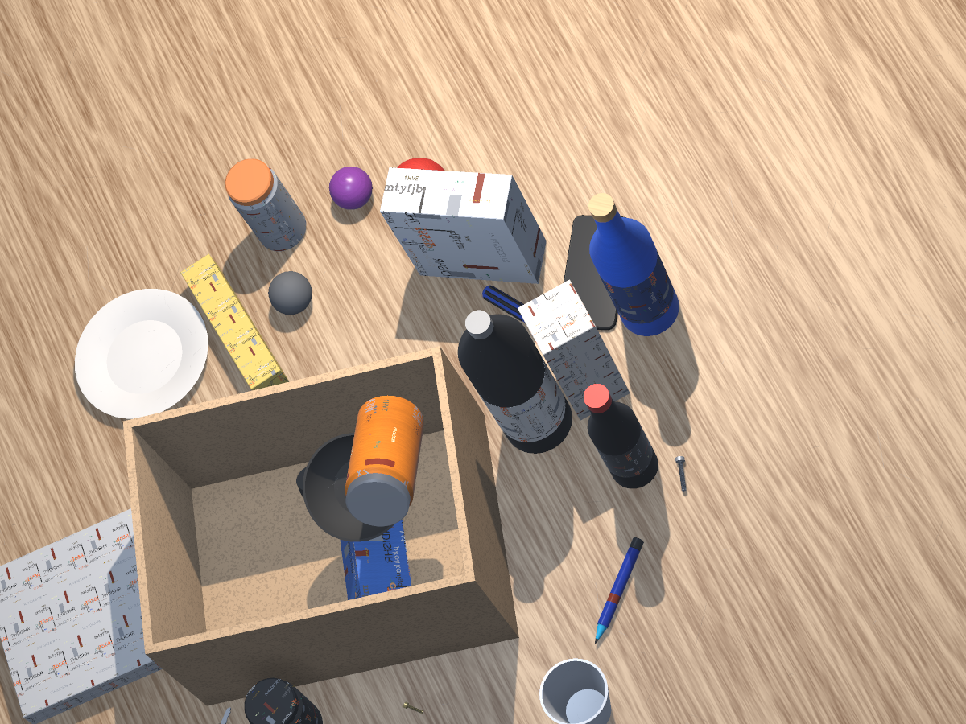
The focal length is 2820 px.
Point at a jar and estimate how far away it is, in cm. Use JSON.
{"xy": [265, 204], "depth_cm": 357.9}
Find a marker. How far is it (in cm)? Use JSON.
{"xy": [618, 586], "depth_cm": 339.0}
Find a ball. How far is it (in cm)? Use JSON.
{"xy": [290, 293], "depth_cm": 361.0}
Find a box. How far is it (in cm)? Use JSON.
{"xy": [233, 324], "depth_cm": 362.8}
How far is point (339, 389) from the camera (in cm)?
338.6
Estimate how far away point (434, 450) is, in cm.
353.1
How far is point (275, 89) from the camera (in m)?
3.799
